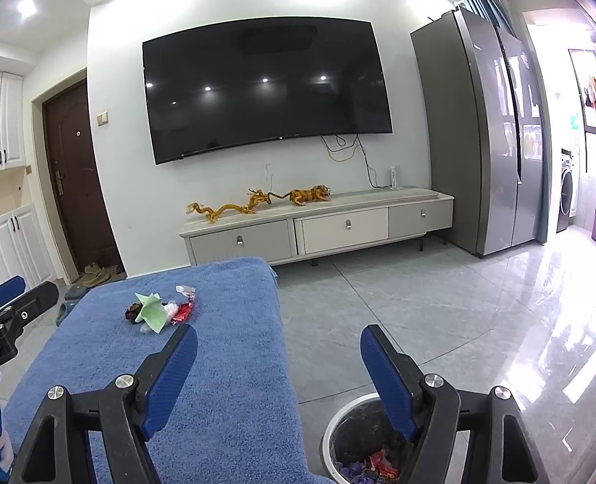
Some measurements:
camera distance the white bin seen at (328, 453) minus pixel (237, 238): -1.05 m
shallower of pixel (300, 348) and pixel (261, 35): pixel (300, 348)
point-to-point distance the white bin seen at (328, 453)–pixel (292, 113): 1.62 m
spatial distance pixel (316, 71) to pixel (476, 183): 1.24 m
